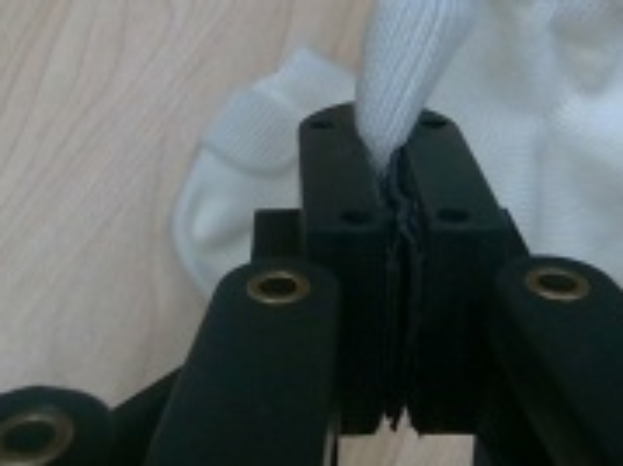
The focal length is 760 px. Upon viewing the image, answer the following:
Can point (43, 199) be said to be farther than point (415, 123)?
Yes

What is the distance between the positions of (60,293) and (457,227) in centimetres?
13.0

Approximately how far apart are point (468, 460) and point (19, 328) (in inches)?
4.38

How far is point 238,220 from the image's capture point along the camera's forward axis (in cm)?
18.5

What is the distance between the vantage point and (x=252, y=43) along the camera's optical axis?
20.1 cm

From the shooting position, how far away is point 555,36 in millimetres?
111

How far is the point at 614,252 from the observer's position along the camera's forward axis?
126 millimetres

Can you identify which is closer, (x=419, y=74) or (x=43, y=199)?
(x=419, y=74)

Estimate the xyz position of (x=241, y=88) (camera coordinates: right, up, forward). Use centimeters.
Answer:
(-1.8, 3.8, 19.8)

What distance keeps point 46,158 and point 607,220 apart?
5.53 inches

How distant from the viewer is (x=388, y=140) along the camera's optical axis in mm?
112

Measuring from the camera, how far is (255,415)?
0.207ft

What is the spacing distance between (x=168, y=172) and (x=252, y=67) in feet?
0.117

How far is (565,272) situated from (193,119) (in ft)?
0.441

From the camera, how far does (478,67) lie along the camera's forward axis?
122 millimetres

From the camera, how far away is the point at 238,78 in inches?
7.84

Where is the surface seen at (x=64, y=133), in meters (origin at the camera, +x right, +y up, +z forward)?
(-0.065, 0.026, 0.198)

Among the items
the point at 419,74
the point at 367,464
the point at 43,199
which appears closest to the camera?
the point at 419,74

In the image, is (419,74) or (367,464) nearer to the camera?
(419,74)

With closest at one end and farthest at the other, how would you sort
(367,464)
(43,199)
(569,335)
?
(569,335)
(367,464)
(43,199)

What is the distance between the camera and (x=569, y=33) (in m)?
0.110

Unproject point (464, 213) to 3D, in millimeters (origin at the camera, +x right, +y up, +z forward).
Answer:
(18, 2, 89)

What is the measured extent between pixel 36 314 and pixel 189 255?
4.1 cm
